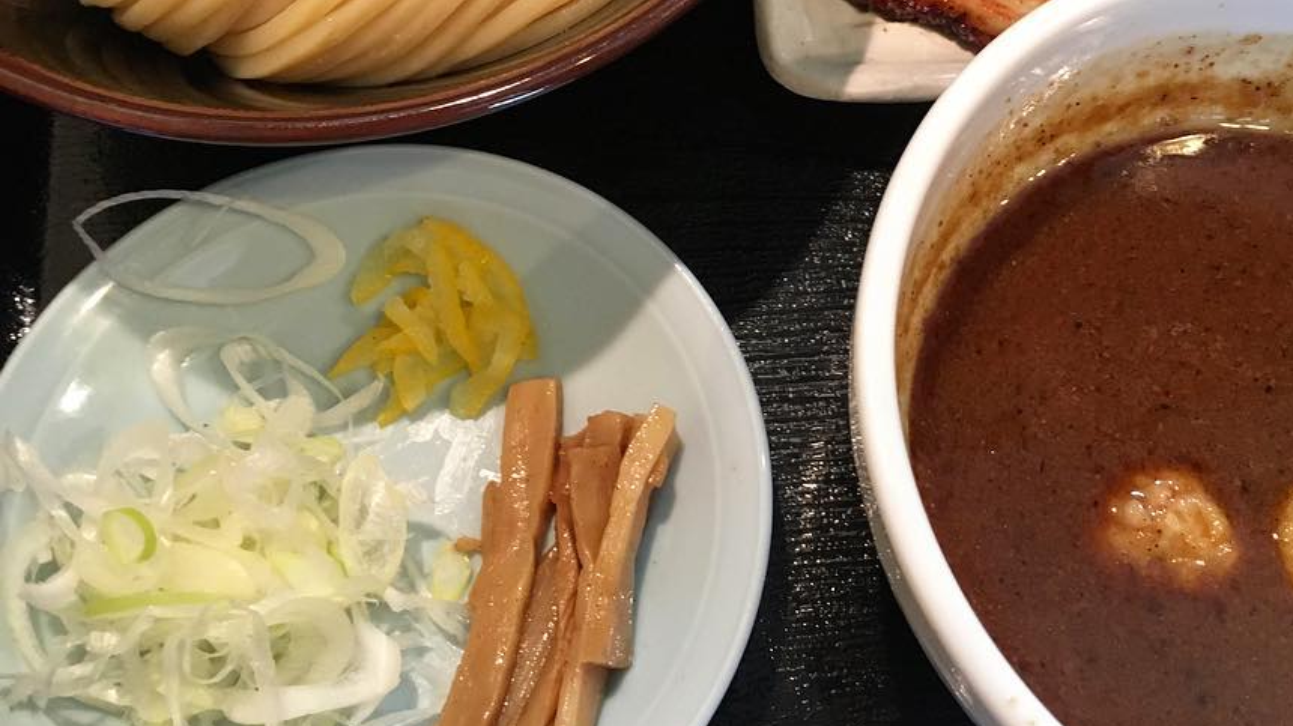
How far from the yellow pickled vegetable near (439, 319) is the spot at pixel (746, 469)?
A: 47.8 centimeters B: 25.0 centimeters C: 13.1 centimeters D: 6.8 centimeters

D

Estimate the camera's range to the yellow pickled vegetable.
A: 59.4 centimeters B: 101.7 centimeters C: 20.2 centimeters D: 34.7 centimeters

D

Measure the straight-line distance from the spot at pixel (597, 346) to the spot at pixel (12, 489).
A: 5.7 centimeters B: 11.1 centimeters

B

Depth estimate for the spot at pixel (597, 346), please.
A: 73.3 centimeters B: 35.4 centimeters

B

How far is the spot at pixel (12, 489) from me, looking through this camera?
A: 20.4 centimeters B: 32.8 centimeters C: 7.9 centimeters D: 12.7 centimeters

B

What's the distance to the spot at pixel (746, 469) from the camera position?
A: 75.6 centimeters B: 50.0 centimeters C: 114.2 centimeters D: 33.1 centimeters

D

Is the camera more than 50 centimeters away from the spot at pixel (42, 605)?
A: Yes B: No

B

